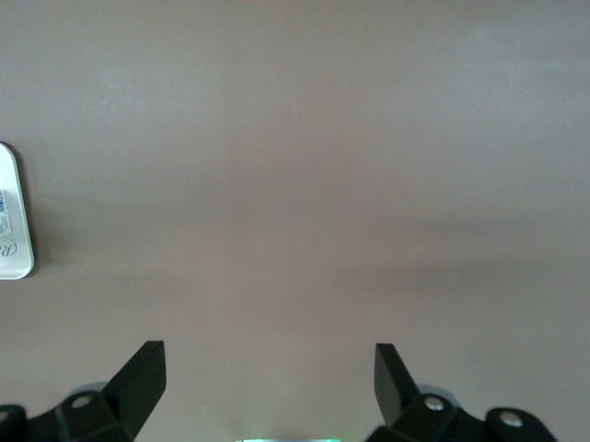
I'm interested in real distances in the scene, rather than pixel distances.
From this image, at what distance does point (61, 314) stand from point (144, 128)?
34.7 cm

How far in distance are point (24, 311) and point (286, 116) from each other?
21.36 inches

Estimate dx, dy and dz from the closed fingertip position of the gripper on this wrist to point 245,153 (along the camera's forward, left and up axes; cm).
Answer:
(36.9, 6.6, 16.3)

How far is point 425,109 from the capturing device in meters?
0.517

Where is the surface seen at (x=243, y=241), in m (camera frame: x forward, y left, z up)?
(0.564, 0.084, -0.030)

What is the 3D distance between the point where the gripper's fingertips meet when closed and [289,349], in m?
0.470

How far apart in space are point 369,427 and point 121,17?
2.539 ft

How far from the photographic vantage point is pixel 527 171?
0.536 metres

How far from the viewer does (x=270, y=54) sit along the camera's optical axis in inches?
19.77

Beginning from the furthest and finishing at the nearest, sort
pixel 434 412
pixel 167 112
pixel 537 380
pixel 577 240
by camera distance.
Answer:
1. pixel 537 380
2. pixel 577 240
3. pixel 167 112
4. pixel 434 412

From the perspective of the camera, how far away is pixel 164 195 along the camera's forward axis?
548mm

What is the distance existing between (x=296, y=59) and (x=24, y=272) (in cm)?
53.9

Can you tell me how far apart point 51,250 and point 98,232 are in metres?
0.086

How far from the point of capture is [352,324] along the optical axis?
595 millimetres

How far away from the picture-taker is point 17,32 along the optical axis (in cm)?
49.8

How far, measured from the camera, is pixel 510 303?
58.4 cm

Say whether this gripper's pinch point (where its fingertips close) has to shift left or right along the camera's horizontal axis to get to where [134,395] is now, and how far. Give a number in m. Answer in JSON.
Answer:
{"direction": "left", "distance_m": 0.045}

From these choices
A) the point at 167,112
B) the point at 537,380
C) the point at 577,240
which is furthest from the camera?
the point at 537,380

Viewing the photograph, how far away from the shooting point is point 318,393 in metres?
0.626

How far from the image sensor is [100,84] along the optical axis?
512 mm

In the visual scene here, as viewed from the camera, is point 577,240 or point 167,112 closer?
point 167,112

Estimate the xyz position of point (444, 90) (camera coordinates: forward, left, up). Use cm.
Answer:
(51.1, -21.2, 19.0)

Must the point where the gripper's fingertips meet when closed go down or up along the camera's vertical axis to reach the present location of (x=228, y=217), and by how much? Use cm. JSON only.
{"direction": "up", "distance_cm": 6.7}

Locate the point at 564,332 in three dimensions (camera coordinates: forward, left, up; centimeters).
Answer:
(59.6, -45.1, -18.7)

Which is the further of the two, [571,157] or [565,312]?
[565,312]

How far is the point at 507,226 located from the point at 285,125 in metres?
0.379

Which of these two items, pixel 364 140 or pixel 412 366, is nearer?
pixel 364 140
